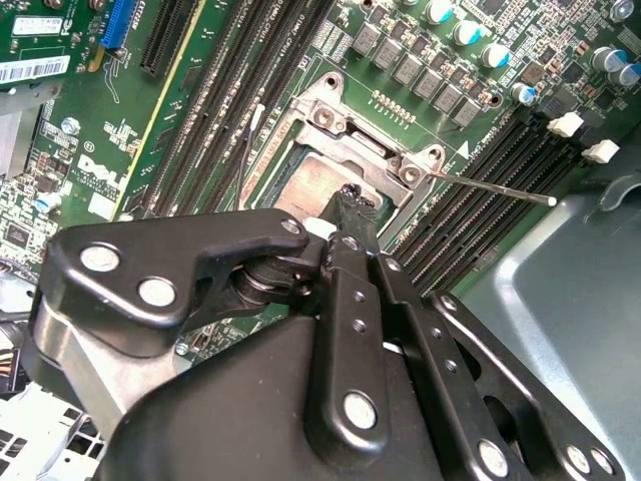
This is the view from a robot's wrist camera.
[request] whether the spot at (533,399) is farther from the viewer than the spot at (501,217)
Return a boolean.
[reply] False
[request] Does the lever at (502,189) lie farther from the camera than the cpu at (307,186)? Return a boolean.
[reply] False
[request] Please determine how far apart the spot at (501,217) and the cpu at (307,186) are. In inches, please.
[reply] 3.7
